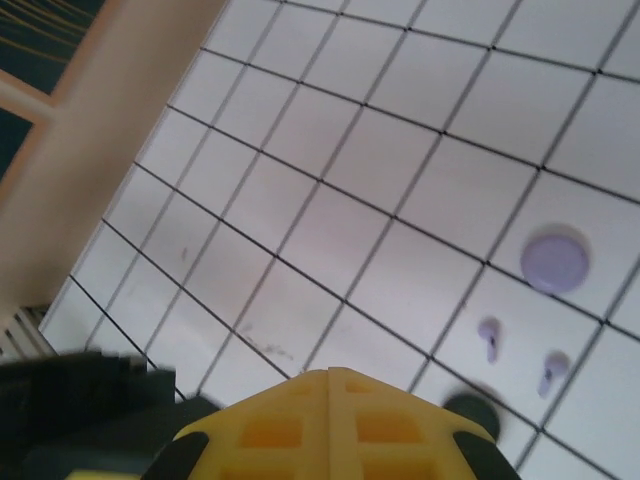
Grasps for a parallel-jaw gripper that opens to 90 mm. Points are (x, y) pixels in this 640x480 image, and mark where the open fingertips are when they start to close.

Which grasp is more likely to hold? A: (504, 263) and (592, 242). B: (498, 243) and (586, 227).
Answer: A

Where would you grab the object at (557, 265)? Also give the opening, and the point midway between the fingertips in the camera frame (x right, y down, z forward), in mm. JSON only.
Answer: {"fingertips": [[512, 246], [597, 286]], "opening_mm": 70, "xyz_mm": [197, 18, 331]}

